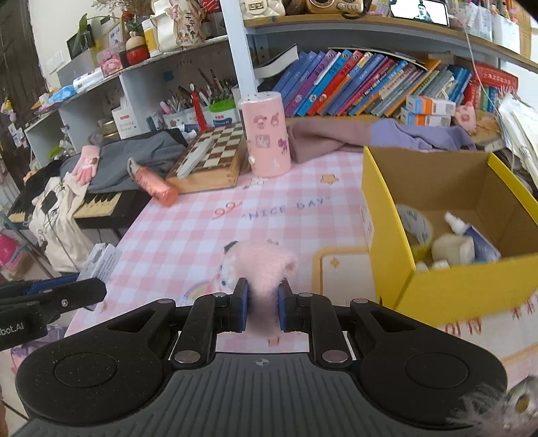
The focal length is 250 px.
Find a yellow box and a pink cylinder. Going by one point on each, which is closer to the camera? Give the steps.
Yellow box: at (473, 185), depth ≈ 29.7 cm
Pink cylinder: at (264, 120), depth ≈ 42.0 cm
Depths: 29.7 < 42.0
Closer to the camera: yellow box
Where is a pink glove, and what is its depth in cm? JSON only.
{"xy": [84, 170], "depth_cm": 59.1}
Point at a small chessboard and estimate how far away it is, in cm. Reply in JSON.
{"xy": [227, 137], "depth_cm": 58.6}
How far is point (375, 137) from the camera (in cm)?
48.9
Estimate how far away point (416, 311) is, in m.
0.193
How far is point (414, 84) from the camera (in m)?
0.496
